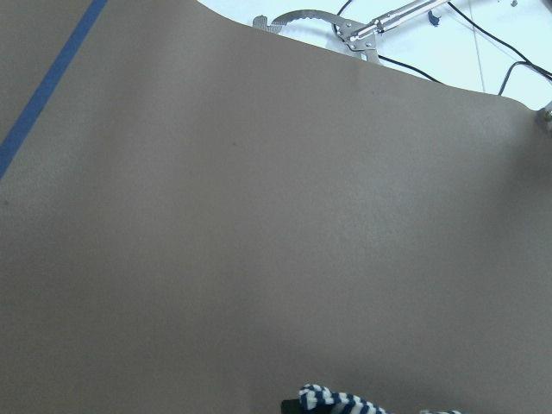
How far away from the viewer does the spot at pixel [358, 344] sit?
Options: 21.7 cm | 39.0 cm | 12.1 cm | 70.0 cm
21.7 cm
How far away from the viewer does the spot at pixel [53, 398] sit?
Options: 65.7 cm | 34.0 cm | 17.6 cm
17.6 cm
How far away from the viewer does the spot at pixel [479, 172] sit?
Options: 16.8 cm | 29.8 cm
29.8 cm
